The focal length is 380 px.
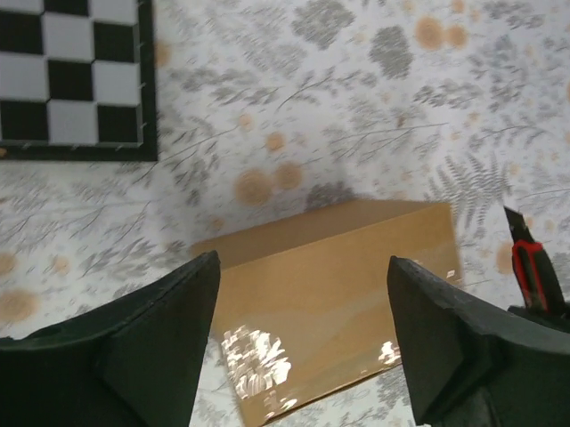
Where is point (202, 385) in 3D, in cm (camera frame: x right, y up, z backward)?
(-8.6, -18.0, -40.3)

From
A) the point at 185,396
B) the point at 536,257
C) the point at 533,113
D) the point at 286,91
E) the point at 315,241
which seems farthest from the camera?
the point at 533,113

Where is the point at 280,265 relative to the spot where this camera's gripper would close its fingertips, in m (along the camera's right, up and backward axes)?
(-0.010, -0.014, -0.103)

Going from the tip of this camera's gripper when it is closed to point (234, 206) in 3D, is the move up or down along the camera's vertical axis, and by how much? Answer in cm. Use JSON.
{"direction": "up", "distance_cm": 2.7}

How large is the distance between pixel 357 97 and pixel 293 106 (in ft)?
0.26

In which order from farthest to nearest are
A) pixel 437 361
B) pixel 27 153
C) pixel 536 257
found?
pixel 27 153 → pixel 536 257 → pixel 437 361

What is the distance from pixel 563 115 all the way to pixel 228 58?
476 mm

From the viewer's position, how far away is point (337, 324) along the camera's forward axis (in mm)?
265

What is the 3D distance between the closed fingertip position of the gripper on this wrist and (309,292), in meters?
0.12

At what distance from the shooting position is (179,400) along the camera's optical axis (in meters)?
0.11

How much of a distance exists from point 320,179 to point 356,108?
0.09 metres

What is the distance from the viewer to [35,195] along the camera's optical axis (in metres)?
0.35

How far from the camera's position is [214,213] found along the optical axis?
39.7cm

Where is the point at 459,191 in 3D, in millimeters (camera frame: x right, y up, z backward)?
(225, 28, -480)

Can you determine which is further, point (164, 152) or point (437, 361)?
point (164, 152)

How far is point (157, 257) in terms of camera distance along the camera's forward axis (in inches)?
15.13

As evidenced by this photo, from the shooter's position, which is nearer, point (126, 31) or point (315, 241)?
point (315, 241)

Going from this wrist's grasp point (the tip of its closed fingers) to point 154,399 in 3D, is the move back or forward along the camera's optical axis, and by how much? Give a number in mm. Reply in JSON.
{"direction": "back", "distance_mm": 58}

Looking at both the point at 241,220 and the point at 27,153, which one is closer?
the point at 27,153

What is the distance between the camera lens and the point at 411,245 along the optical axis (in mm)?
279

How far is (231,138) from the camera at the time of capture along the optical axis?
0.40 meters

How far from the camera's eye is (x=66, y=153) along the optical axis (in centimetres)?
34.0

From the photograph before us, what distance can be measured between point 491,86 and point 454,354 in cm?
50.7

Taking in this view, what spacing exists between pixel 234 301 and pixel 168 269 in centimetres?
16.6

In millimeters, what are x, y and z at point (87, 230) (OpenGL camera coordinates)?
(-183, -16, -367)

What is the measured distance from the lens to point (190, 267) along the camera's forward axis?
0.417 feet
